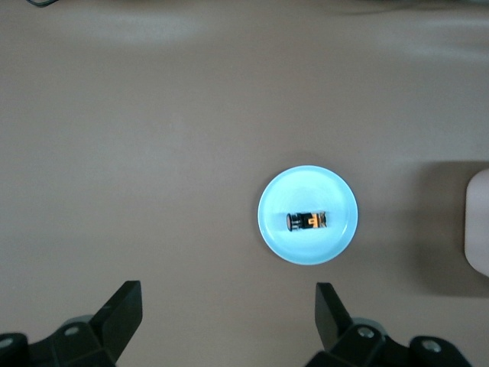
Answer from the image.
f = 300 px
Operator: will need to grip the blue plate at (304, 189), how wide is it
Reply in plain English.
Robot: Approximately 0.19m.
Operator: Can you tell how far the blue plate at (304, 189) is from the camera? Reply in plain English.
Robot: I'd estimate 0.57m.
